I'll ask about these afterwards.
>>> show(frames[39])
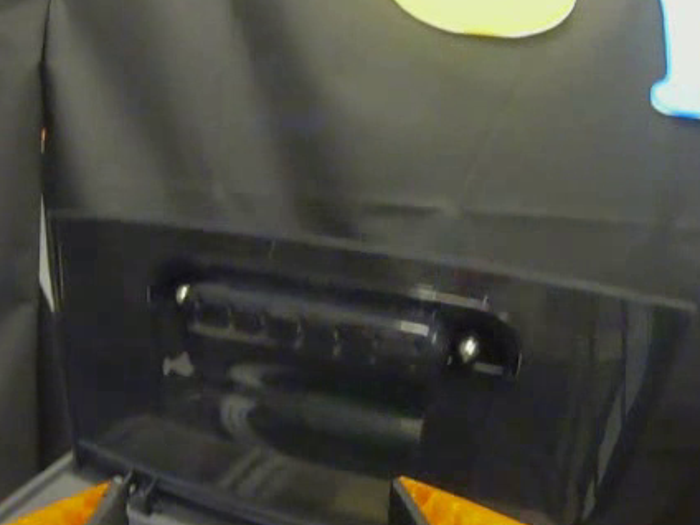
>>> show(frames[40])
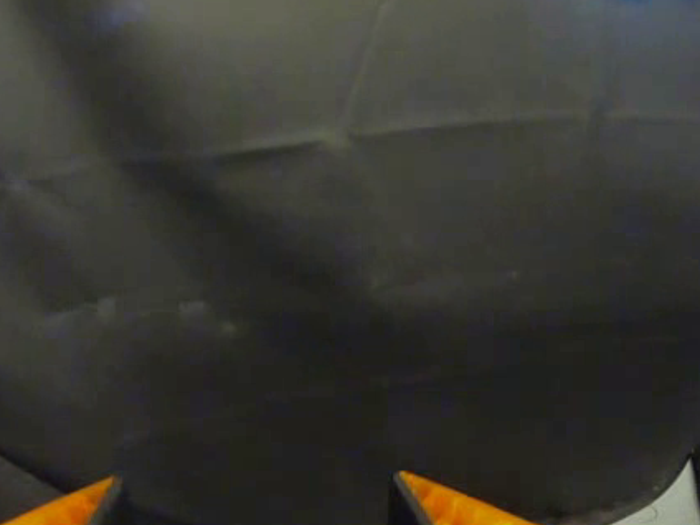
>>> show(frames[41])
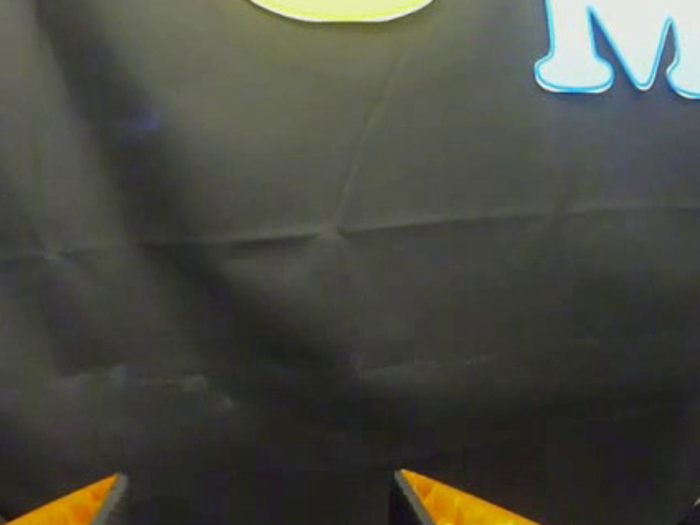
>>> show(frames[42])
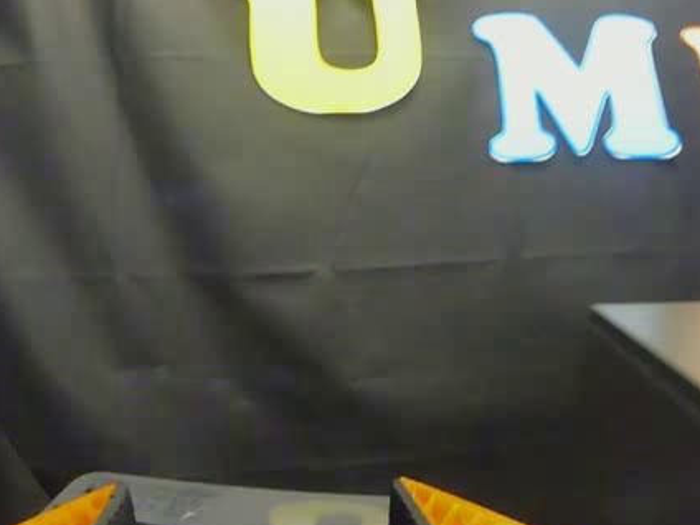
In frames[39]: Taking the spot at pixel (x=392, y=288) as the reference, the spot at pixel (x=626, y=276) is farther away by 45 cm.
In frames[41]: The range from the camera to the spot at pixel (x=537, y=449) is 75 cm.
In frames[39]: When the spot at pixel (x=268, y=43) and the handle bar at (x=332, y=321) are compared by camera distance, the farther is the spot at pixel (x=268, y=43).
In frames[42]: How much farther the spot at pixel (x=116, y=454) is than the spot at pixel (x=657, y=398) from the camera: 49 cm.
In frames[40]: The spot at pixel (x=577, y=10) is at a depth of 48 cm.
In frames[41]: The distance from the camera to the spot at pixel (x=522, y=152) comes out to 64 cm.
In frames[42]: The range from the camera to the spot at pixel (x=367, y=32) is 81 cm.
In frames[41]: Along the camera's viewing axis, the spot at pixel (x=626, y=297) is 71 cm out.
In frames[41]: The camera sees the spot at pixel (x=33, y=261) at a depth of 51 cm.
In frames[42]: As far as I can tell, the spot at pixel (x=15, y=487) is 65 cm from the camera.
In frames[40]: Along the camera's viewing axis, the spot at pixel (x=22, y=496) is 57 cm out.
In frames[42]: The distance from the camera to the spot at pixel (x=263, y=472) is 82 cm.
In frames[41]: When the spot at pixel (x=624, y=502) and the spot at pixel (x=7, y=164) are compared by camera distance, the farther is the spot at pixel (x=624, y=502).
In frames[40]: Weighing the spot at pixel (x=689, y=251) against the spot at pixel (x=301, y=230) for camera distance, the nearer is the spot at pixel (x=301, y=230).
